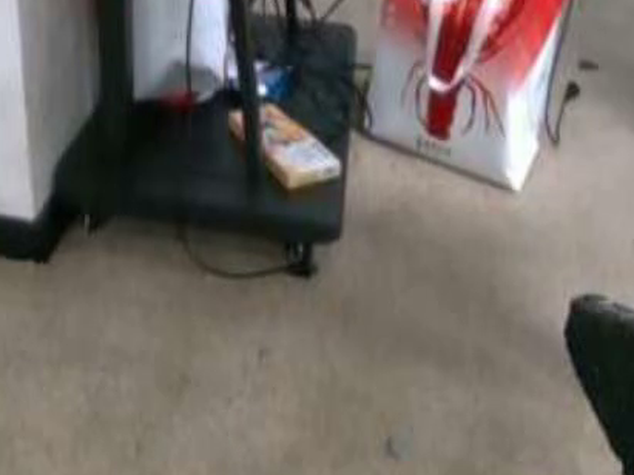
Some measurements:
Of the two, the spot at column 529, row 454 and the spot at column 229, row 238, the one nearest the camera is the spot at column 529, row 454.
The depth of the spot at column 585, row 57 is 188.6 centimetres.
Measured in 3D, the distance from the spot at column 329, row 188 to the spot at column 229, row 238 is 15.8 centimetres.
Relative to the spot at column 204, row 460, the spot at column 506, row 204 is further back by 50.8 centimetres.
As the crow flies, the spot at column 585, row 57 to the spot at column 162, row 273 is 124.1 centimetres.
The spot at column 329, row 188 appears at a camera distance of 109.9 centimetres.
